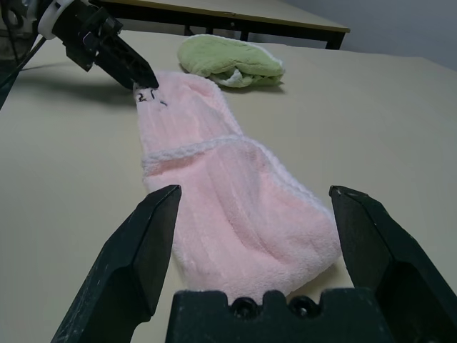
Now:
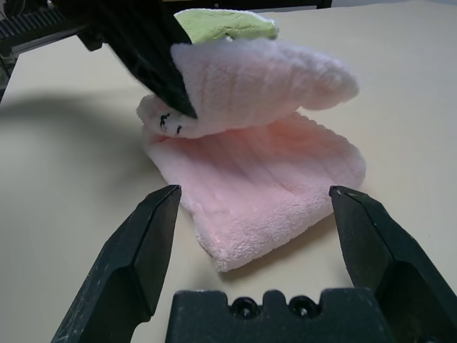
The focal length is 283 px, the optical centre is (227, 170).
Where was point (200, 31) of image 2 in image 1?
[211, 59]
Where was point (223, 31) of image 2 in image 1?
[232, 63]
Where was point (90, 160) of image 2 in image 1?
[84, 183]
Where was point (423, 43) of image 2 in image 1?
[416, 105]
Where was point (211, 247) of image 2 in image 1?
hidden
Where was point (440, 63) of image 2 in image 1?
[428, 129]
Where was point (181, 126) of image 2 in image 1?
moved
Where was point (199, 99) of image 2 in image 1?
moved
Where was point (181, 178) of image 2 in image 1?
hidden
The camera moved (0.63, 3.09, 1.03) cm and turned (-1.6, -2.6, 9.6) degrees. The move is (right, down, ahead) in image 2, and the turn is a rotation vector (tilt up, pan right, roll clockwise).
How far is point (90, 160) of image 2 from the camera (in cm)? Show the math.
Match in image 1: (84, 183)
Lens distortion: small
Without the rotation = (84, 183) rotated by (1.6, 2.6, -9.6) degrees = (103, 197)
Shift in y = 197 − 160 = 37 px
Pixels from centre = 197 − 170 = 27 px
Depth = (focal length × move down − pixels from centre × move ahead) ÷ shift = (283 × 3.09 − 27 × 1.03) ÷ 37 = (874.47 − 27.81) ÷ 37 = 846.66 ÷ 37 = 22.9 cm
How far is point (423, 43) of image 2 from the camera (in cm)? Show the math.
Match in image 1: (416, 105)
Lens distortion: small
Without the rotation = (416, 105) rotated by (1.6, 2.6, -9.6) degrees = (422, 61)
Shift in y = 61 − 43 = 18 px
Pixels from centre = 61 − 170 = -109 px
Depth = (focal length × move down − pixels from centre × move ahead) ÷ shift = (283 × 3.09 − (-109) × 1.03) ÷ 18 = (874.47 − (-112.27)) ÷ 18 = 986.74 ÷ 18 = 54.8 cm
